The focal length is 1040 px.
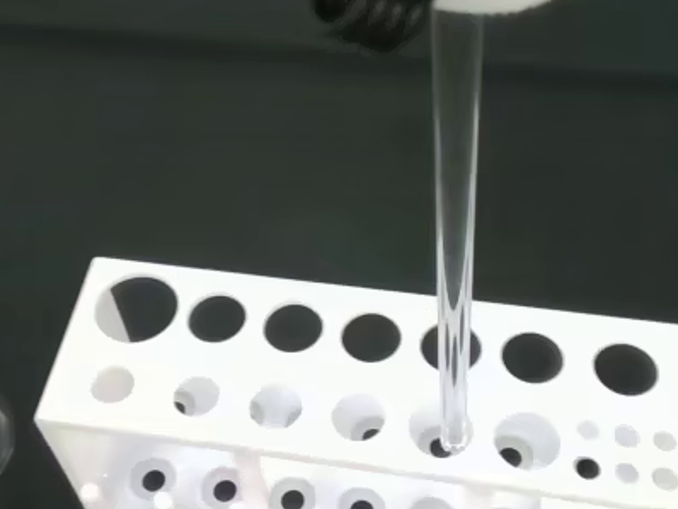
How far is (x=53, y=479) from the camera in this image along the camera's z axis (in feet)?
1.453

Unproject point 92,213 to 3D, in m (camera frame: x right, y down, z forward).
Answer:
(-0.125, -0.021, 0.527)

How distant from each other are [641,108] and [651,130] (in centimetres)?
1.6

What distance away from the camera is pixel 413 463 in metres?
0.347

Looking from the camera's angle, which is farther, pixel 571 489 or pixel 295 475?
pixel 295 475

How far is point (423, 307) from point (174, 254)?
0.561 ft

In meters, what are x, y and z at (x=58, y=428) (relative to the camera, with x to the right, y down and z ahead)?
(-0.099, 0.062, 0.368)

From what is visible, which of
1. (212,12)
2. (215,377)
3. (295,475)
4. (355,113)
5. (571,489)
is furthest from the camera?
(212,12)

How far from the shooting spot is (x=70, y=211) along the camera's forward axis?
20.78 inches

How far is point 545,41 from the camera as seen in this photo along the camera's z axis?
1.939ft

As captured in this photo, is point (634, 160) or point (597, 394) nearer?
point (597, 394)

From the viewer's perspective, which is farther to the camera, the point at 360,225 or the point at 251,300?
the point at 360,225

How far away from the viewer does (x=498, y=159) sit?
541 millimetres

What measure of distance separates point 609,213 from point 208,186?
202mm

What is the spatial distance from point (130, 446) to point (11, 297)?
0.112 meters

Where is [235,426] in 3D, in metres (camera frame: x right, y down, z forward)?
(-0.036, 0.059, 0.357)

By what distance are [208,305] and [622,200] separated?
0.221 meters

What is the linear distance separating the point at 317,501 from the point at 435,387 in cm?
9.6

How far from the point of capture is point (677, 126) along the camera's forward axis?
21.68 inches

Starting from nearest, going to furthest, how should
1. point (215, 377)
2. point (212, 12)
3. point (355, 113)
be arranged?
point (215, 377) < point (355, 113) < point (212, 12)

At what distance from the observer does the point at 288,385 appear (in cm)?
36.7

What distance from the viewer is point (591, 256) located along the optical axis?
504 millimetres

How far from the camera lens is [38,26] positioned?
23.98 inches
